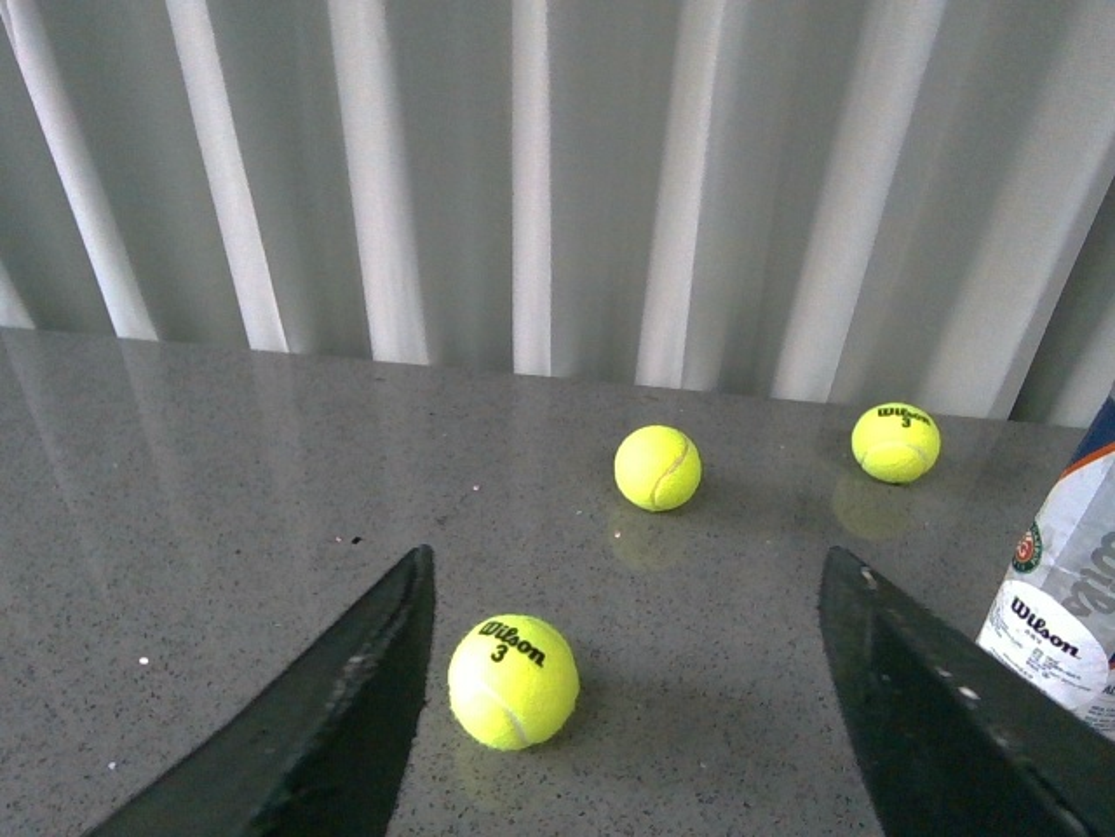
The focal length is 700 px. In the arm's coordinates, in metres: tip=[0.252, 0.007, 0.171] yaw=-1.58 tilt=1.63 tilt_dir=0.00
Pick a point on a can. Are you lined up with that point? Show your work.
Can: pixel (1047, 628)
Spot straight below the gripper: below the picture
Error right in the picture ~ 0.239 m
Error up in the picture ~ 0.182 m
Picture right, in the arm's axes = (cos(yaw), sin(yaw)) = (cos(-1.58), sin(-1.58)) = (-0.009, -1.000)
Picture up, in the arm's axes = (-sin(yaw), cos(yaw)) = (1.000, -0.009)
Move = error right * picture right + error up * picture up = 0.239 * (-0.009, -1.000) + 0.182 * (1.000, -0.009) = (0.180, -0.241) m
New position = tip + move = (0.252, 0.007) + (0.180, -0.241) = (0.432, -0.234) m
Distance to move = sqrt(0.180**2 + (-0.241)**2) = 0.301 m
Lined up (within 0.02 m)? 0.301 >= 0.02, so no
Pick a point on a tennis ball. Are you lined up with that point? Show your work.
Tennis ball: pixel (513, 670)
Spot straight below the gripper: below the picture
Error right in the picture ~ -0.026 m
Error up in the picture ~ 0.174 m
Picture right, in the arm's axes = (cos(yaw), sin(yaw)) = (cos(-1.58), sin(-1.58)) = (-0.009, -1.000)
Picture up, in the arm's axes = (-sin(yaw), cos(yaw)) = (1.000, -0.009)
Move = error right * picture right + error up * picture up = -0.026 * (-0.009, -1.000) + 0.174 * (1.000, -0.009) = (0.174, 0.024) m
New position = tip + move = (0.252, 0.007) + (0.174, 0.024) = (0.426, 0.031) m
Distance to move = sqrt(0.174**2 + 0.024**2) = 0.176 m
Lined up (within 0.02 m)? 0.176 >= 0.02, so no
